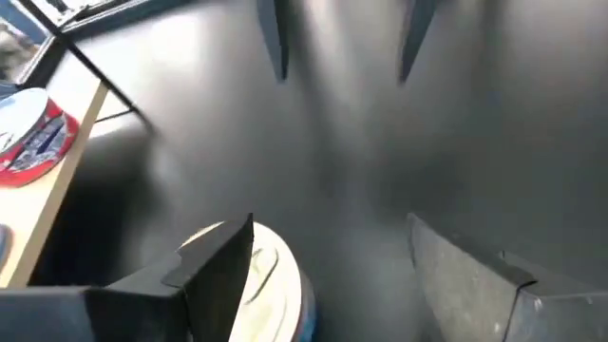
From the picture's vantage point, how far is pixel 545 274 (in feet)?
0.21

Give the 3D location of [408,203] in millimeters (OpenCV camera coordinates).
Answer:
(66, 19, 196)

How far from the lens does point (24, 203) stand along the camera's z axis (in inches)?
9.39

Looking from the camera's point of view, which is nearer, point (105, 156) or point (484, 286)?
point (484, 286)

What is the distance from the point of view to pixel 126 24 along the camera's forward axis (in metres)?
0.49

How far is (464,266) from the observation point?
2.96 inches

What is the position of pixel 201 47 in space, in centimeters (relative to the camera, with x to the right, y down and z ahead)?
(-12.9, -15.7, 37.9)

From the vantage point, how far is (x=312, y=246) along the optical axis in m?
0.20

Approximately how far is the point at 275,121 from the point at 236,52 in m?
0.13

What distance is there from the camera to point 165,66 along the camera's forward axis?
14.94 inches

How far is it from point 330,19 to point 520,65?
7.48 inches

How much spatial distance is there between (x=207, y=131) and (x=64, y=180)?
0.12 m

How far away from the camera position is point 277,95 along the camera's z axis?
0.948ft

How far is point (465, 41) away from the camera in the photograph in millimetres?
258

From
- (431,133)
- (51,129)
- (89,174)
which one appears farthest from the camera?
(89,174)

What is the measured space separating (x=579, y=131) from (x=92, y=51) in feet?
1.94

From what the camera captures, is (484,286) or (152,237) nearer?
(484,286)

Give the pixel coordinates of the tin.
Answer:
(261,276)
